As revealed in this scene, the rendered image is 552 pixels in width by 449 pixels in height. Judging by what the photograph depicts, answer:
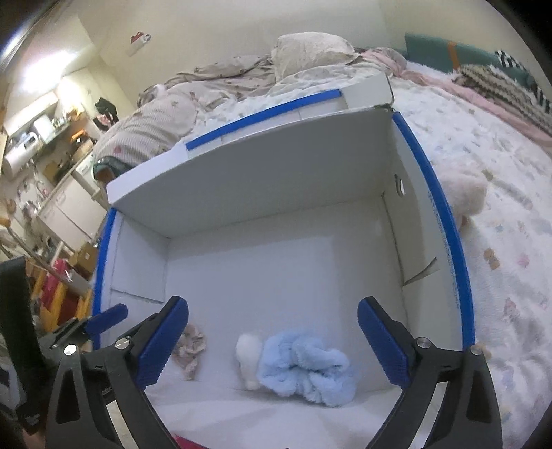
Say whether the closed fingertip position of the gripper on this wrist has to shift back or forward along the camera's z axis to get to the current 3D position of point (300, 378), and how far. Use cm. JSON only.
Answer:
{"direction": "forward", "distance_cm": 3.4}

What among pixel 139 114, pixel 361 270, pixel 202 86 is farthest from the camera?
pixel 202 86

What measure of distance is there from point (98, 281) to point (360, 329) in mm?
298

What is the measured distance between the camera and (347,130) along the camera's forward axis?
0.147m

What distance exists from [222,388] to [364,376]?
0.525 ft

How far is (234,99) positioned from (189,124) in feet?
1.069

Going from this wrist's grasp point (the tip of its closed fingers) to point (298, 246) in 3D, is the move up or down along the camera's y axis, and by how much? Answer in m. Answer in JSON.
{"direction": "up", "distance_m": 0.028}

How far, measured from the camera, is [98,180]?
0.420m

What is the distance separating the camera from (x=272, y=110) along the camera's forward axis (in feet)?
1.140

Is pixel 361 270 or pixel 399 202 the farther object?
pixel 361 270

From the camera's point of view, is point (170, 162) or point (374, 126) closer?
point (374, 126)

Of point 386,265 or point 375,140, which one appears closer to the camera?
point 375,140

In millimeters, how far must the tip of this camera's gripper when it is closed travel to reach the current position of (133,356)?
90

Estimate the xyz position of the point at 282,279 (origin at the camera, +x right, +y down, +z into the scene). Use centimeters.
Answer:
(0.9, 4.5, 23.3)

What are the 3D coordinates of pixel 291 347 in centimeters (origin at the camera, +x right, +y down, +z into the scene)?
(1.5, 9.8, 17.6)

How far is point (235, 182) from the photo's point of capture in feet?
0.681

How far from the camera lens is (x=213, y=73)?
1.049 m

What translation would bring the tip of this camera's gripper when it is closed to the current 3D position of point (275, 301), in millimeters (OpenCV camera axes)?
(0, 32, 97)

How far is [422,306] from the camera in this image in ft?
0.446

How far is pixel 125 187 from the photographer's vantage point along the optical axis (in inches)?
9.73

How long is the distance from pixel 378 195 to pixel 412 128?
312mm

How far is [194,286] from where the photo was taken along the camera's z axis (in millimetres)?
274

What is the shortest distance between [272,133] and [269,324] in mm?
188

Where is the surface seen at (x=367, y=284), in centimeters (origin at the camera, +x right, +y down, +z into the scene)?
(9.4, 4.6, 19.8)

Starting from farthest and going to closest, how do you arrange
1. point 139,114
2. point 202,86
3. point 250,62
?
point 250,62 → point 202,86 → point 139,114

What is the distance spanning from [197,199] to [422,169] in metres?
0.222

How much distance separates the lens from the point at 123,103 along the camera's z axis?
222.8cm
